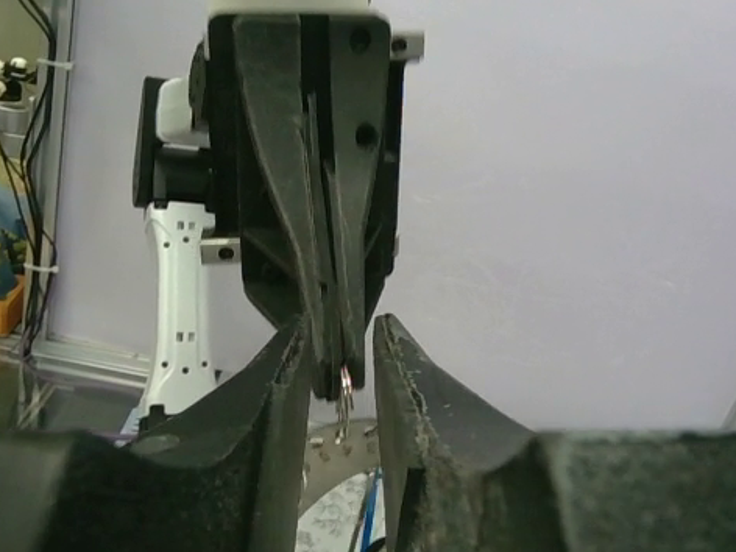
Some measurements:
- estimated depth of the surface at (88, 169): 74.4 cm
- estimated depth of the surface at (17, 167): 72.2 cm
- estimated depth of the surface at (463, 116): 74.7 cm
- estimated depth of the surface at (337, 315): 17.7 cm
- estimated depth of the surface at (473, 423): 8.2 cm
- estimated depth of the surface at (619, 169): 78.1 cm
